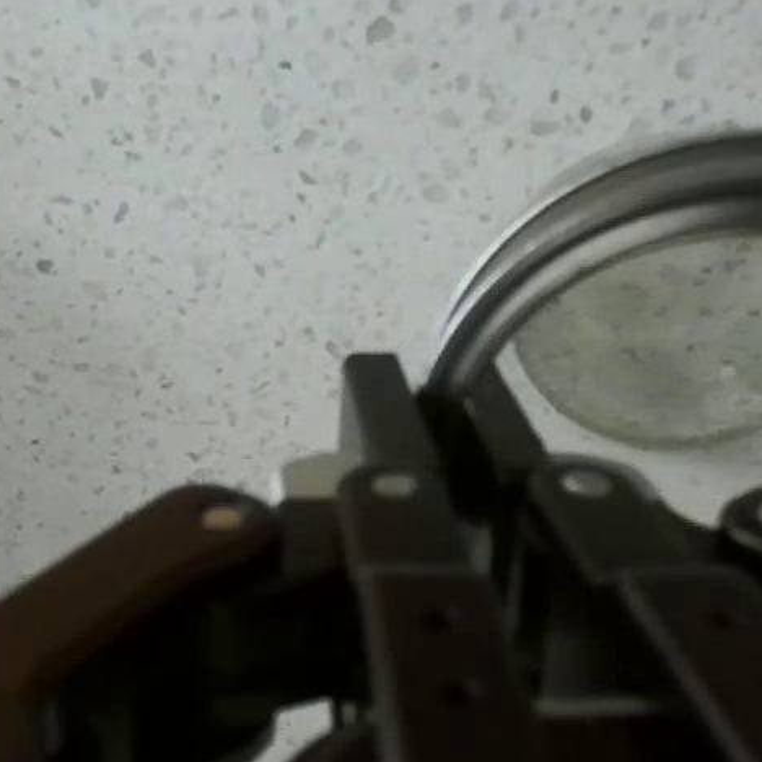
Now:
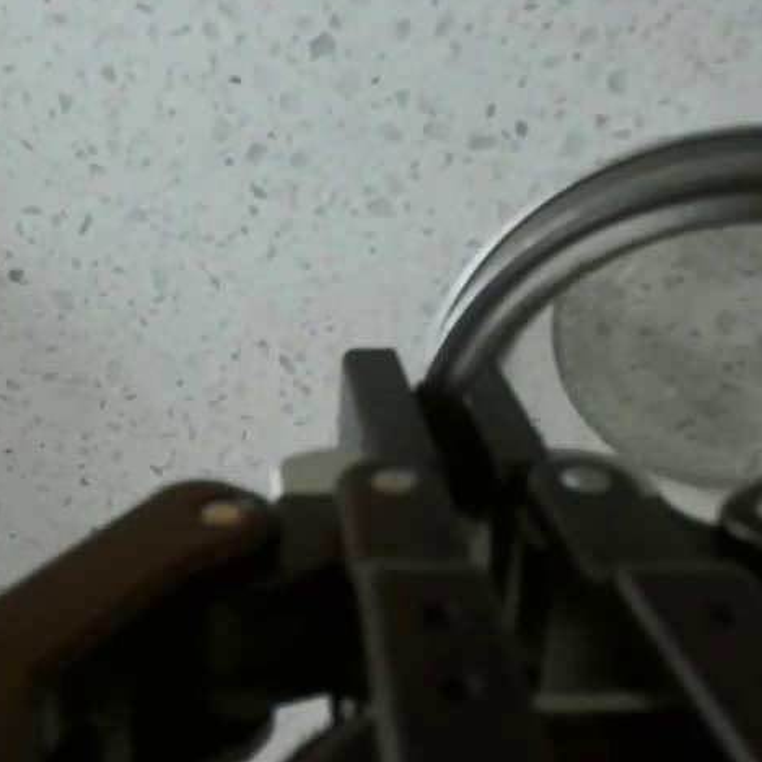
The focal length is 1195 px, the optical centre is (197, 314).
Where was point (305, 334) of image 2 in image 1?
[353, 320]
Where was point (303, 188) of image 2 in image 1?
[355, 174]
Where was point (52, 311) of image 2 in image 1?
[84, 301]
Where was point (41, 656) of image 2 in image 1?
on the gripper
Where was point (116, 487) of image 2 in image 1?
[150, 474]
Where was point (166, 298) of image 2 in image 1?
[207, 287]
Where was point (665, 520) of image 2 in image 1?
on the gripper
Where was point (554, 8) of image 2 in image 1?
out of view
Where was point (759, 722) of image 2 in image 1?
on the gripper
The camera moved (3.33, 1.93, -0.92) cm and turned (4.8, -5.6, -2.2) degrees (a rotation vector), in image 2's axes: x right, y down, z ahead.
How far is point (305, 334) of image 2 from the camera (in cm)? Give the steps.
In image 1: (353, 320)
Lens distortion: small
Corrected for the turn = (353, 320) rotated by (-4.8, 5.6, 2.2) degrees = (472, 430)
Shift in x = 472 - 305 = 167 px
Pixels from centre = 472 - 197 = 275 px
Depth = (focal length * move right - pixels from centre * move ahead) / shift = (1195 * 3.33 - 275 * (-0.92)) / 167 = (3979.35 - (-253)) / 167 = 4232.35 / 167 = 25.3 cm
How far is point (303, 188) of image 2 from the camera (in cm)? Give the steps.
In image 1: (355, 174)
Lens distortion: small
Corrected for the turn = (355, 174) rotated by (-4.8, 5.6, 2.2) degrees = (478, 282)
Shift in x = 478 - 303 = 175 px
Pixels from centre = 478 - 197 = 281 px
Depth = (focal length * move right - pixels from centre * move ahead) / shift = (1195 * 3.33 - 281 * (-0.92)) / 175 = (3979.35 - (-258.52)) / 175 = 4237.87 / 175 = 24.2 cm
